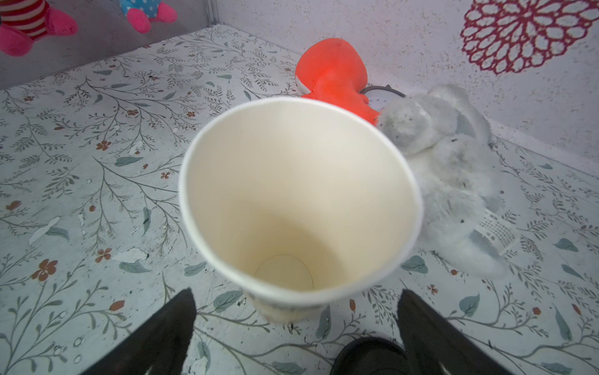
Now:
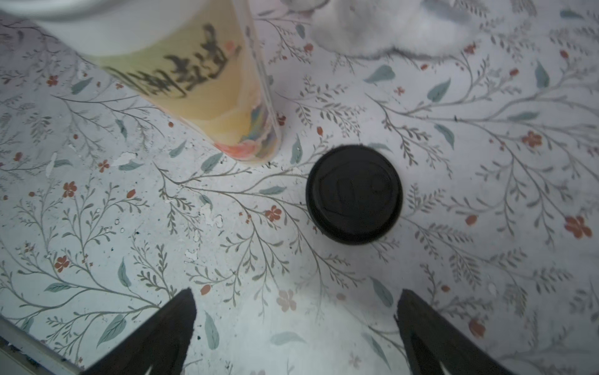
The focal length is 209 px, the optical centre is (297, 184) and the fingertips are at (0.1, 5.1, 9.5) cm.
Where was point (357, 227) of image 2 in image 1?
out of view
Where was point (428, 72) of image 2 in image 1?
[457, 279]
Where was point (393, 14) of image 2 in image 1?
[443, 233]
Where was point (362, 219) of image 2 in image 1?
out of view
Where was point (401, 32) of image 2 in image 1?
[446, 247]
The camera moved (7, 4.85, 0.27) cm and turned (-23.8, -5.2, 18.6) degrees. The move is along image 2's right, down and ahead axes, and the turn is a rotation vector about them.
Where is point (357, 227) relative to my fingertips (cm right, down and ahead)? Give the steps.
Match in image 1: out of view, so can't triangulate
Estimated depth ≈ 17.9 cm
Right of the camera ≈ 5.1 cm
Down from the camera ≈ 3.5 cm
Offset = (right, down, depth) - fingertips = (5.1, 3.5, 17.9) - (0.1, 5.1, 9.5) = (5.0, -1.6, 8.4) cm
Between the fingers? no
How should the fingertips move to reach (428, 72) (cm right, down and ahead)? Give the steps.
Match in image 1: (457, 279)
Lens distortion: small
Corrected for the turn = (457, 279) rotated by (23.8, 5.2, -18.6) degrees = (490, 132)
Parallax in x = 490 - 428 = 62 px
Pixels from centre = 490 - 297 = 193 px
Depth = (focal length · move right - pixels from centre · move ahead) / parallax = (209 · 7 - 193 · 0.27) / 62 = (1463 - 52.11) / 62 = 1410.89 / 62 = 22.8 cm
Right of the camera ≈ 14.3 cm
Down from the camera ≈ -11.3 cm
Offset = (right, down, depth) - fingertips = (14.3, -11.3, 22.8) - (0.1, 5.1, 9.5) = (14.2, -16.4, 13.3) cm
Between the fingers? no
